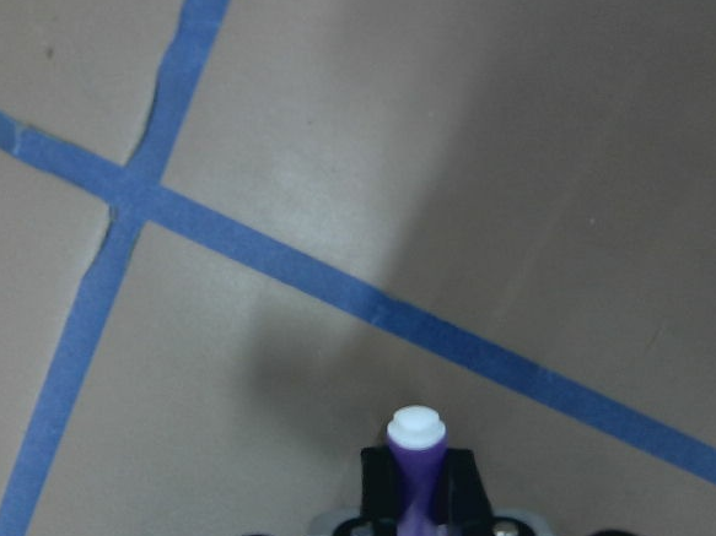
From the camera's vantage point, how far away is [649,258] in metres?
0.145

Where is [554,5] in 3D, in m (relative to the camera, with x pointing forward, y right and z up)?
(0.132, 0.045, 0.061)

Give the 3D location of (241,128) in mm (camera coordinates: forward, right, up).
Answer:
(140, -28, 34)

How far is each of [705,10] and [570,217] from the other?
56 millimetres

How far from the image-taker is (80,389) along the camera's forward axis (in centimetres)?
15.7

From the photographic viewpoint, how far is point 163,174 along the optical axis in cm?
14.3

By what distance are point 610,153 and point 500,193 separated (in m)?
0.028

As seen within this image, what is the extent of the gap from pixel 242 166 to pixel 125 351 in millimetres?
60

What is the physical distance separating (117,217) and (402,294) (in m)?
0.075

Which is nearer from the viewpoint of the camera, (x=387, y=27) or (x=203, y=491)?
(x=387, y=27)

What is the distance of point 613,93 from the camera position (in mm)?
136

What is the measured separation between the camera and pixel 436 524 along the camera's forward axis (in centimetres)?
12.2

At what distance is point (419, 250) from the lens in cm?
14.6

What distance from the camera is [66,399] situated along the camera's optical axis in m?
0.158

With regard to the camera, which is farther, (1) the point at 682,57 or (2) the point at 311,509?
(2) the point at 311,509

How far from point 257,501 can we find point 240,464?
1.3cm

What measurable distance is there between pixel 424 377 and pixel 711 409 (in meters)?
0.080

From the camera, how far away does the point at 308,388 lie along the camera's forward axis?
155 mm

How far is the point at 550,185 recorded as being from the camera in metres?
0.141

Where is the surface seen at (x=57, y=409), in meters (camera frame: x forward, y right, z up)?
(0.159, -0.083, -0.039)
